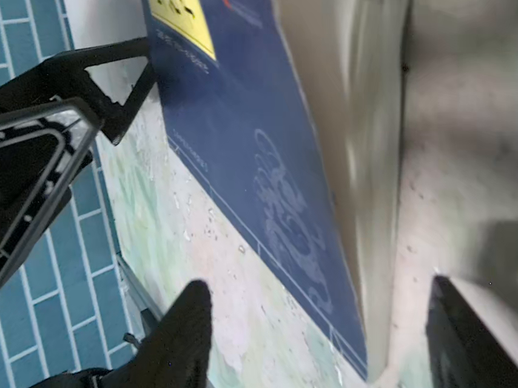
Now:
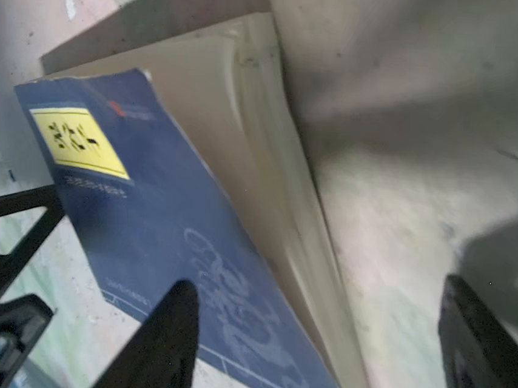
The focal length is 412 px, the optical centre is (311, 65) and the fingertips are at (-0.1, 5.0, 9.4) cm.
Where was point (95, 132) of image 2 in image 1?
[194, 4]
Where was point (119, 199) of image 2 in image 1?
[201, 72]
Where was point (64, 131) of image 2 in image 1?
out of view
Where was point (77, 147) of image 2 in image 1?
[174, 9]
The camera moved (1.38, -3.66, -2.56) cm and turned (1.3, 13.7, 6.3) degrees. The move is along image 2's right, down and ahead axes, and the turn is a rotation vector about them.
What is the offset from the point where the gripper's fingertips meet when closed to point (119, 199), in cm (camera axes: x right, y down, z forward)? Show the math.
Same point in image 1: (201, 72)
Lens distortion: small, but non-square pixels can throw off triangulation
Estimated depth ≈ 15.5 cm
Right of the camera ≈ -7.3 cm
Down from the camera ≈ 4.7 cm
Offset = (right, down, depth) - fingertips = (-7.3, 4.7, 15.5) - (-0.1, 5.0, 9.4) = (-7.2, -0.3, 6.1) cm
Would the fingertips close on that exact spot? no
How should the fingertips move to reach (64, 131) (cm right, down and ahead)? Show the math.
Same point in image 1: out of view, so can't triangulate
Estimated depth ≈ 16.2 cm
Right of the camera ≈ -9.8 cm
Down from the camera ≈ 2.4 cm
Offset = (right, down, depth) - fingertips = (-9.8, 2.4, 16.2) - (-0.1, 5.0, 9.4) = (-9.7, -2.6, 6.8) cm
Would the fingertips close on that exact spot? no
